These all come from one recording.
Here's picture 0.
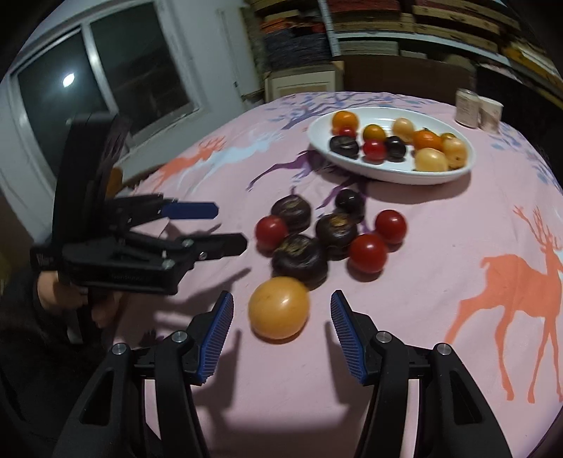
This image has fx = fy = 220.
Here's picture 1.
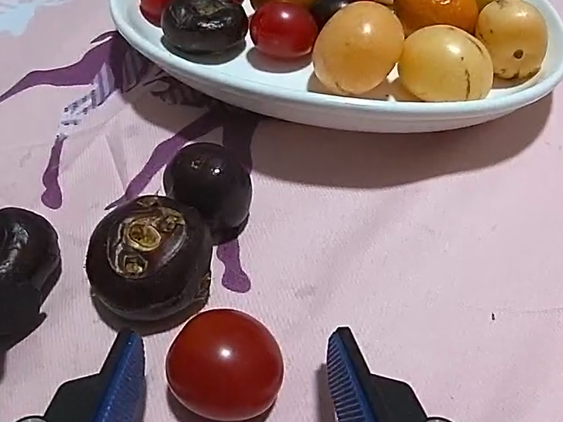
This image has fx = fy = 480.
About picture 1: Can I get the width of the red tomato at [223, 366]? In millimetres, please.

30

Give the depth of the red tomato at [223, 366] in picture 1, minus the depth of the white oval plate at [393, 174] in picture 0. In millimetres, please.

-77

